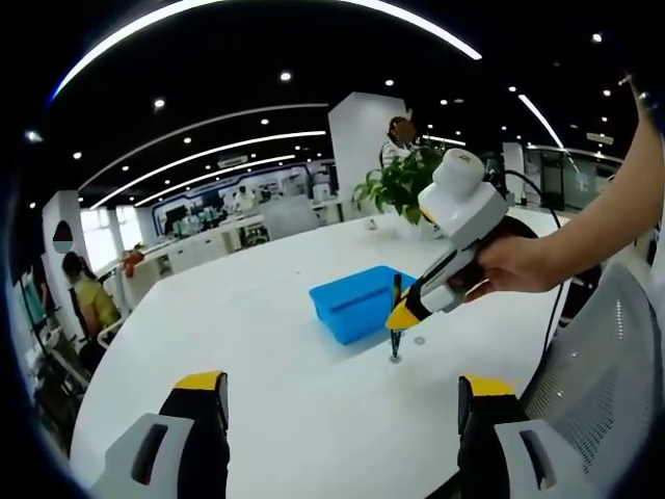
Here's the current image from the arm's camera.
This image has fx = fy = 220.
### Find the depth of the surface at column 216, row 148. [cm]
It's 346.0 cm away.

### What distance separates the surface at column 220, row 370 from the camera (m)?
Roughly 0.288 m from the viewpoint.

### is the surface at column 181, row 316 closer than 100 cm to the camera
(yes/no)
yes

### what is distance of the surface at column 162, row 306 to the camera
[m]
It's roughly 0.548 m from the lens.

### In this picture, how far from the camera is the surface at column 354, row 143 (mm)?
Estimated at 2998 mm.

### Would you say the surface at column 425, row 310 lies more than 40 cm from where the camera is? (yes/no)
no

